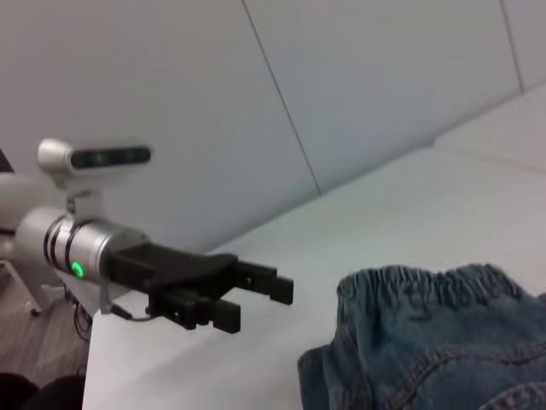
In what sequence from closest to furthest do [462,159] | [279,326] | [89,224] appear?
[89,224] → [279,326] → [462,159]

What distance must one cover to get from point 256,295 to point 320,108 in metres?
0.353

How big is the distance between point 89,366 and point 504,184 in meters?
0.550

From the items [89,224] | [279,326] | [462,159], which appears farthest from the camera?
[462,159]

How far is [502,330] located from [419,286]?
0.060 m

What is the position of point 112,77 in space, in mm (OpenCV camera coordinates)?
(-236, -183, 739)

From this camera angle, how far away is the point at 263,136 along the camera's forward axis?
2.698 feet

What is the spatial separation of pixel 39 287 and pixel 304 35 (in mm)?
3151

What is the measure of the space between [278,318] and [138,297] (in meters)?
0.293

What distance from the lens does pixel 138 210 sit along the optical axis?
0.801 meters

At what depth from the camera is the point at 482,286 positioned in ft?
1.196

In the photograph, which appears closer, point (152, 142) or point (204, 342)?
point (204, 342)

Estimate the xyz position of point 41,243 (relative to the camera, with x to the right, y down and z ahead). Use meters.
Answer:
(-0.197, 0.031, 0.433)

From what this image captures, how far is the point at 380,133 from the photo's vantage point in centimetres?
87.6

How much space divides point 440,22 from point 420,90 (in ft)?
0.360

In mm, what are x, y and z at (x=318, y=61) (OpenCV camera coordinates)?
(63, -228, 813)

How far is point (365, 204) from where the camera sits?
74.5cm

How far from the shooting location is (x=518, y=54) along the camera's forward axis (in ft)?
2.963

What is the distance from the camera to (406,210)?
0.675 metres

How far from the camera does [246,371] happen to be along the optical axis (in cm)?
49.6

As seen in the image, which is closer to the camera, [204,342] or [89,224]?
[89,224]

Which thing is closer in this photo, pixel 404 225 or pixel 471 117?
pixel 404 225

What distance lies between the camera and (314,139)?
84.8 centimetres
